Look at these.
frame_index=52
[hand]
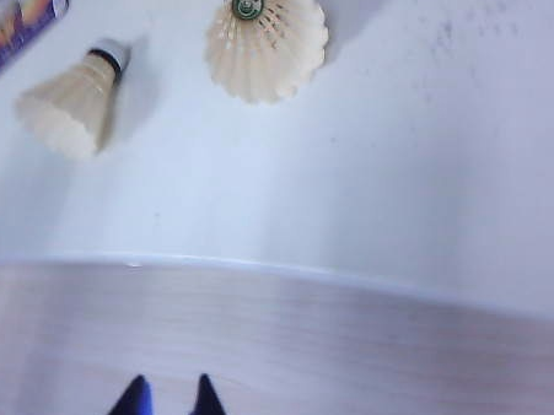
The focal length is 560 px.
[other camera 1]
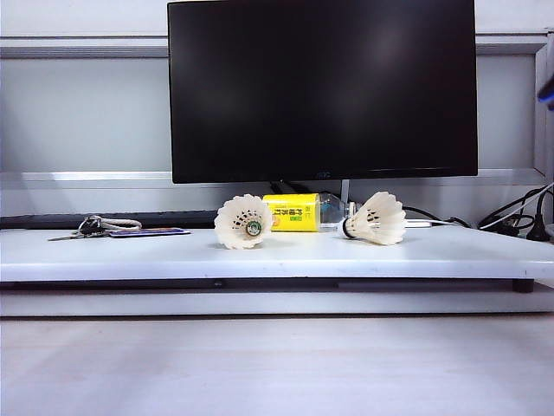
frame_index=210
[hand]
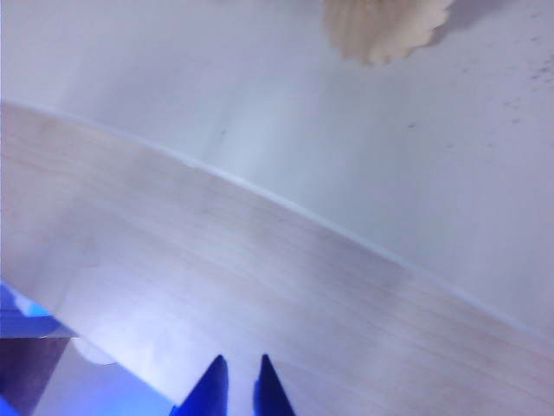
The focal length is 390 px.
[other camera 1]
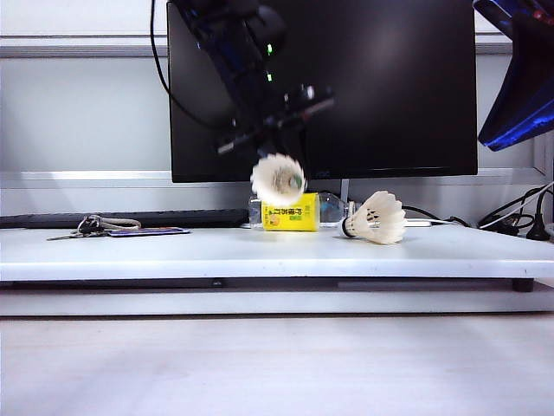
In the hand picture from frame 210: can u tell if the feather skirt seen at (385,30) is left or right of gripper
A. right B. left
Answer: A
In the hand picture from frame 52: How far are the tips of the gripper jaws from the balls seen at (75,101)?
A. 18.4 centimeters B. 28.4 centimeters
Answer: B
